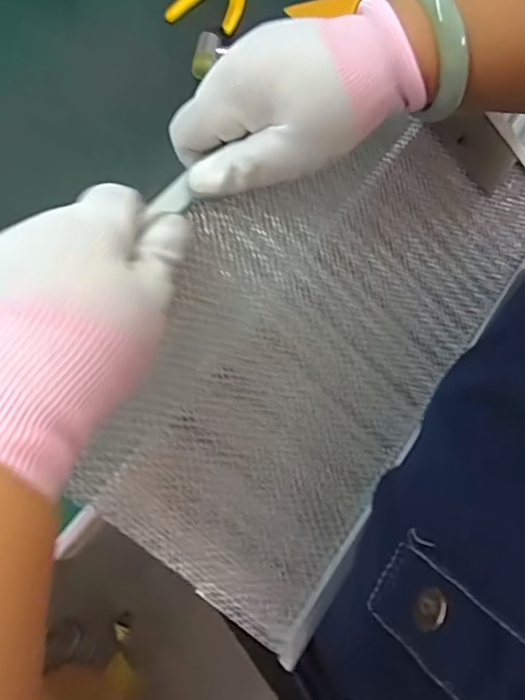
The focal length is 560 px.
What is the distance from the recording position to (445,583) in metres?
0.21

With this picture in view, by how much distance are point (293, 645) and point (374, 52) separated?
298mm

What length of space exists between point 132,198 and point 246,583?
203mm

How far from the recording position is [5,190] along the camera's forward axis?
52.5 centimetres

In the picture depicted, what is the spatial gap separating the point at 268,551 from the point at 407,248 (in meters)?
0.19

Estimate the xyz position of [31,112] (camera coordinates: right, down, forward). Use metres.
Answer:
(-0.220, -0.229, 0.517)

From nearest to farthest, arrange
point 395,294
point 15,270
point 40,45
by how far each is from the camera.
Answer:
point 15,270 → point 395,294 → point 40,45

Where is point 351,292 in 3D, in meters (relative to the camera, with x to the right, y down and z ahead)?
(0.052, -0.035, 0.324)

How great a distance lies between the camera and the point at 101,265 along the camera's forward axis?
0.712ft

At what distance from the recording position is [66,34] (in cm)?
56.0

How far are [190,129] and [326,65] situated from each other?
72 mm

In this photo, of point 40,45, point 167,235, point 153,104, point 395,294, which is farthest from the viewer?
point 40,45

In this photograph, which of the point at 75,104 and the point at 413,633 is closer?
the point at 413,633

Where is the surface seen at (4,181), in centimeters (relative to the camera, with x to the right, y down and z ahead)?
(-24.1, -16.2, 52.4)

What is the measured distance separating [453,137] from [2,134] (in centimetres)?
41.5

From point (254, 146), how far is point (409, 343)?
15.9 centimetres

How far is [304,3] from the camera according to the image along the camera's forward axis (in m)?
0.53

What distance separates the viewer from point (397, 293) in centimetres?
33.5

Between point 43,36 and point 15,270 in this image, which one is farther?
point 43,36

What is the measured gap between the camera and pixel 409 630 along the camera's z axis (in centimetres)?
21.5

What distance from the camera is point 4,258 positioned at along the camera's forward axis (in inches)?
8.43

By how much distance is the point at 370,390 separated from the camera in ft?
1.10
